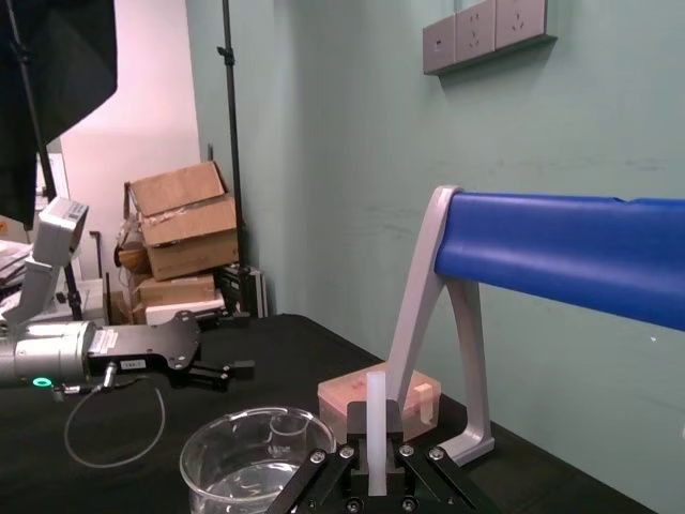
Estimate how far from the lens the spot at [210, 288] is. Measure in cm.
around 174.0 cm
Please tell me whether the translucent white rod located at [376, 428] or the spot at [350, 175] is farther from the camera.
the spot at [350, 175]
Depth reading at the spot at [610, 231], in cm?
around 24.5 cm
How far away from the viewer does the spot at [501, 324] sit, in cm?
around 78.9 cm
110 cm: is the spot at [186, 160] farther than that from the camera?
yes
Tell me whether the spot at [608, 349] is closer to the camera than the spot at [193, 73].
yes
